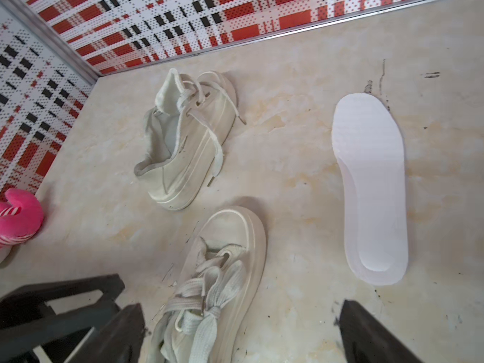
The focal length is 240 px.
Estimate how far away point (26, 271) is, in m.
0.488
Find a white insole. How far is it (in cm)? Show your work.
Pixel: (365, 134)
Edge pixels: (361, 93), (384, 284)
Span in pixels = sqrt((384 - 361)^2 + (284 - 93)^2) = 192 px
Real span: about 24.5 cm
Distance = focal length * real span / span in pixels = 240 * 24.5 / 192 = 30.6 cm
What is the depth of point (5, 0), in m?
0.570
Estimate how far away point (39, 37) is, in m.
0.637
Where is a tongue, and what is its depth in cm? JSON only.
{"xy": [168, 96], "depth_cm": 34.8}
